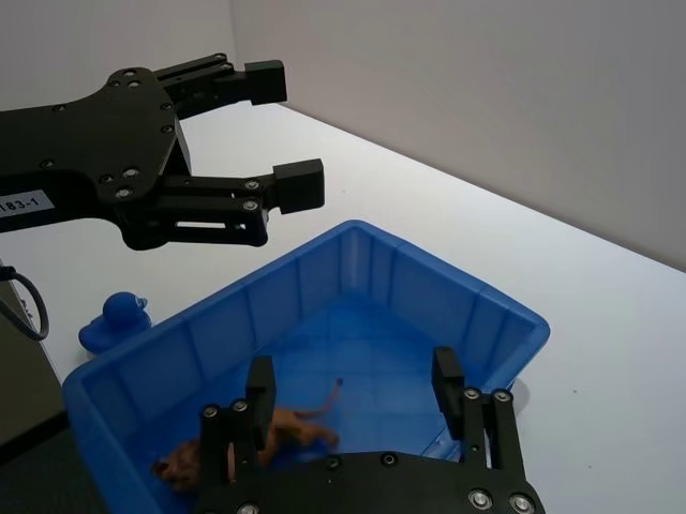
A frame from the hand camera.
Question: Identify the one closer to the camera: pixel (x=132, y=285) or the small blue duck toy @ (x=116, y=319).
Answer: The small blue duck toy @ (x=116, y=319).

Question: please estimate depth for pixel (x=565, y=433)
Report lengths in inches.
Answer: About 11.4 in.

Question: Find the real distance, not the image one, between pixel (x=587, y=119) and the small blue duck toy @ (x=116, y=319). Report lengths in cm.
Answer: About 49.2 cm.

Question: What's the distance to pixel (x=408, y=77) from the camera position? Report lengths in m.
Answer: About 0.586 m.

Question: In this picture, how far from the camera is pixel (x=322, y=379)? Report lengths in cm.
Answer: About 31.7 cm.

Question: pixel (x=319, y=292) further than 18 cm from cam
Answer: Yes.

